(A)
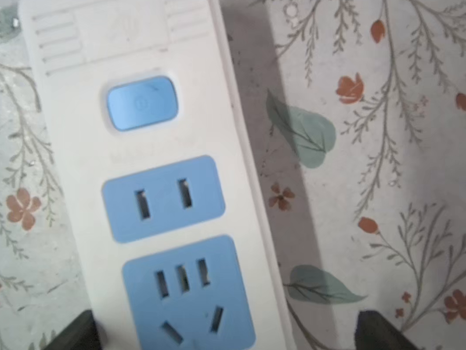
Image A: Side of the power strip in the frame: left.
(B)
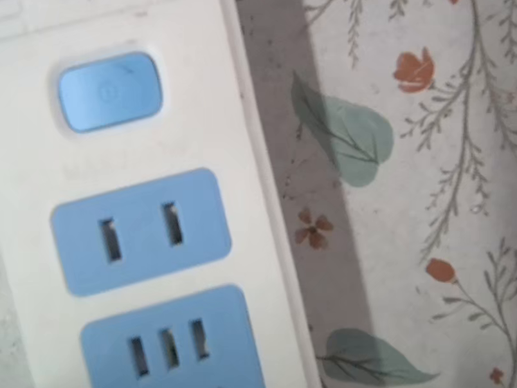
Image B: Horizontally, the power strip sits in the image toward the left.
